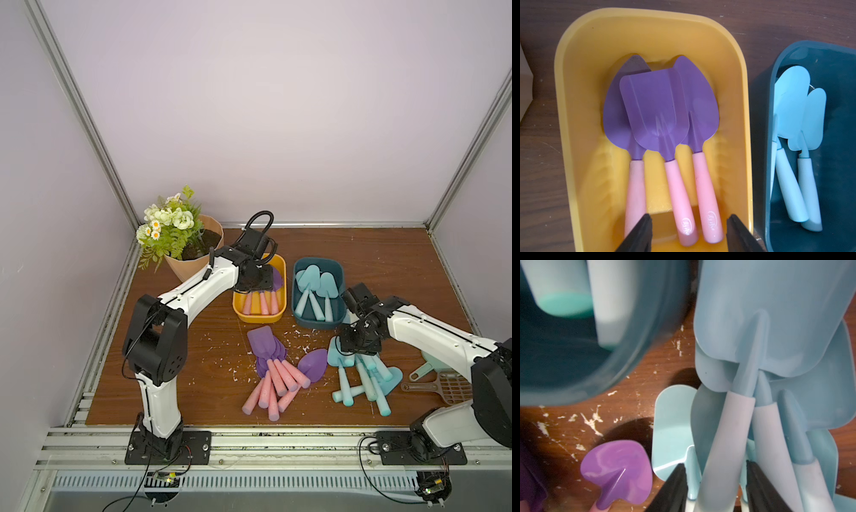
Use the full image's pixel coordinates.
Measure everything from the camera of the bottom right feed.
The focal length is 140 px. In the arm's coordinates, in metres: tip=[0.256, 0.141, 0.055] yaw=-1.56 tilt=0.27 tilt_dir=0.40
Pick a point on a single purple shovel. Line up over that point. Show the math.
Single purple shovel: at (616, 467)
Where the gripper would land: (716, 440)
Gap right in the image ~ -0.104 m
Gap up in the image ~ -0.039 m
Image right, in the arm's axes = (cos(yaw), sin(yaw)) = (cos(-1.56), sin(-1.56)) = (0.011, -1.000)
Image up, in the arm's axes = (-sin(yaw), cos(yaw)) = (1.000, 0.011)
Move = gap right * image right + gap up * image up = -0.104 * (0.011, -1.000) + (-0.039) * (1.000, 0.011) = (-0.040, 0.104) m
New position = tip + move = (0.256, 0.141) + (-0.040, 0.104) = (0.216, 0.245) m
Distance to move = sqrt((-0.040)**2 + 0.104**2) = 0.111 m
Lined up before moving (within 0.02 m)? 0.111 >= 0.02, so no
